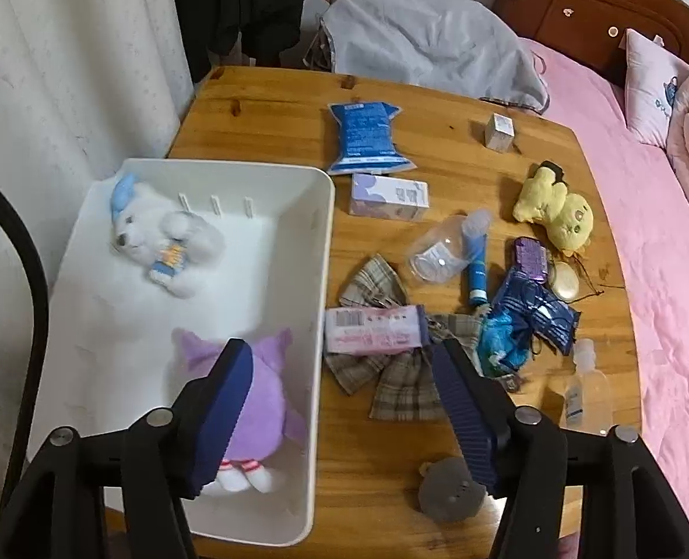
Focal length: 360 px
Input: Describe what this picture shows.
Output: A two-jawed gripper hovers over a wooden table holding a white bin with two plush toys on the left and assorted small items on the right, next to a bed with pink bedding.
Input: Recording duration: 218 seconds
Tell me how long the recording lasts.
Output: The recording lasts 218 seconds.
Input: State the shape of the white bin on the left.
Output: Rectangular with rounded corners
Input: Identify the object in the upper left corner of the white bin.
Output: It is a small white plush animal with blue details.
Input: Given the white plush dog at (163, 237) and the purple plush at (263, 400), return the one closer to the camera.
Output: the purple plush
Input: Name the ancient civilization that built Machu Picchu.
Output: Machu Picchu was built by the Inca civilization.
